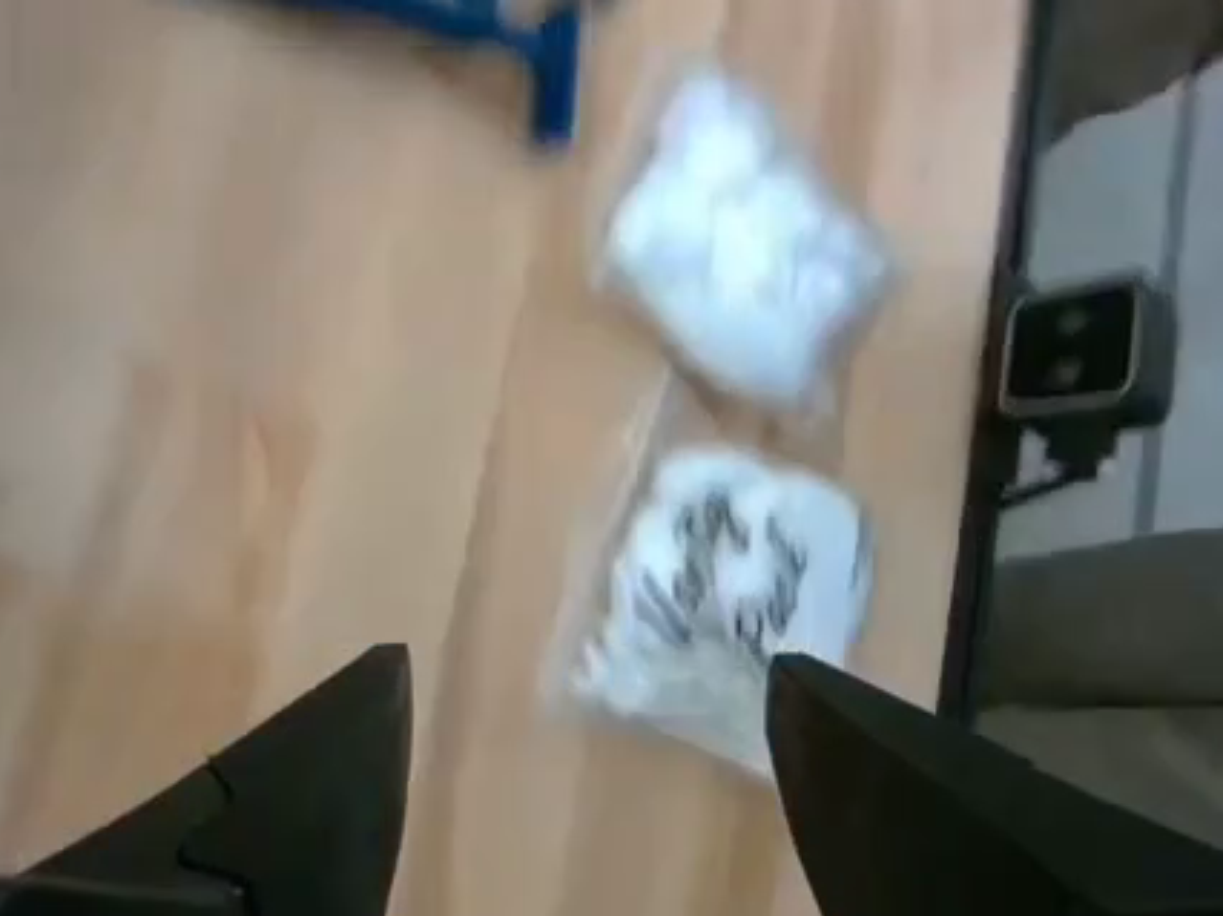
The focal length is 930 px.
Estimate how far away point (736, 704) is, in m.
0.269
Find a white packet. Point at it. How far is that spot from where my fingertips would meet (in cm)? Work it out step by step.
Where the fingertips would meet: pixel (593, 688), depth ≈ 11.0 cm
White packet: pixel (713, 587), depth ≈ 25.0 cm
Forward = object depth − fingertip depth = 25.0 − 11.0 = 14.0 cm
Right of the fingertips ≈ 4.5 cm
Down from the fingertips ≈ -0.3 cm
Distance = √(forward² + right² + down²) = √(14.0² + 4.5² + (-0.3)²) = 14.7 cm
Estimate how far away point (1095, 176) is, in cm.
188.5
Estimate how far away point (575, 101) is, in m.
0.247
